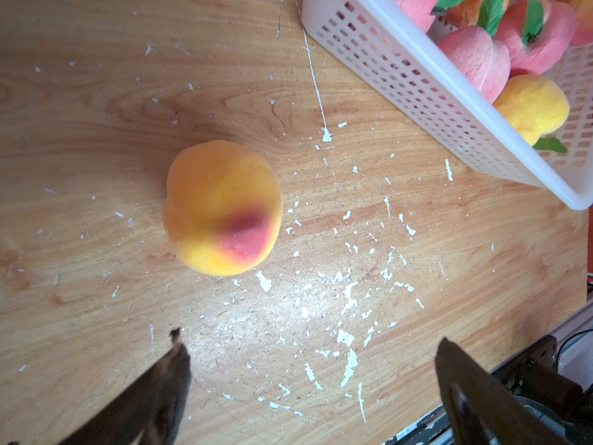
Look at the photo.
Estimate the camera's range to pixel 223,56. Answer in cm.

It's roughly 19.3 centimeters from the lens.

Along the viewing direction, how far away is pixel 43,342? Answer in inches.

6.8 inches.

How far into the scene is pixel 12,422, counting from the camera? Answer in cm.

Its depth is about 17.2 centimeters.

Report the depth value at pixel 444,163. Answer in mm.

Depth: 295 millimeters.

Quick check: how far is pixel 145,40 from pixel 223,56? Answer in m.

They're about 0.052 meters apart.

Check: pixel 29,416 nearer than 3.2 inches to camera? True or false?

false

